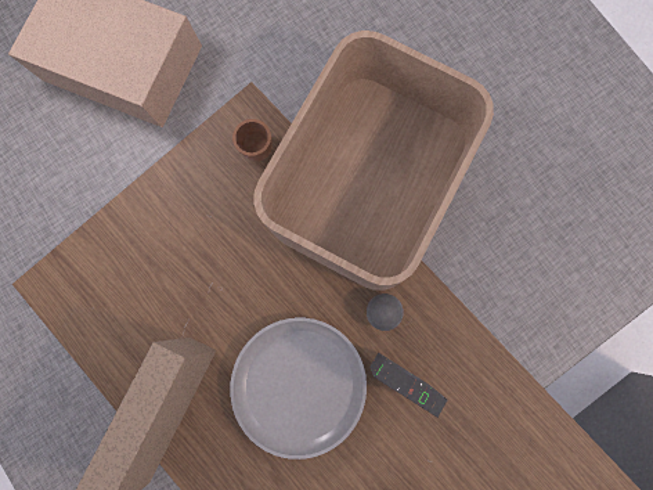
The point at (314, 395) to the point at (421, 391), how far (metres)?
0.156
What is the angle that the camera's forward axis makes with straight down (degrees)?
8
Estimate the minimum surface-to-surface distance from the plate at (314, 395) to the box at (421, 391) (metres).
0.007
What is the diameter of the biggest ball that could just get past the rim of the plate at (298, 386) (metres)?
0.148
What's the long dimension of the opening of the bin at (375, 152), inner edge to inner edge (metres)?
0.229
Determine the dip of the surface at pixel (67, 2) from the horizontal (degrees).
0
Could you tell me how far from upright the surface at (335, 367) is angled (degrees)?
90
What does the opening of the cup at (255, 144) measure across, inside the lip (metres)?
0.038
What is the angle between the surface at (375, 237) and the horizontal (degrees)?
0
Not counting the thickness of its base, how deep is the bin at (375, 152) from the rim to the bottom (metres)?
0.106
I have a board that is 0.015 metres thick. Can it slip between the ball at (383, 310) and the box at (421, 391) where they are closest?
Yes.
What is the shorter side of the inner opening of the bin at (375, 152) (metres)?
0.170
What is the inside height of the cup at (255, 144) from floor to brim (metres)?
0.031
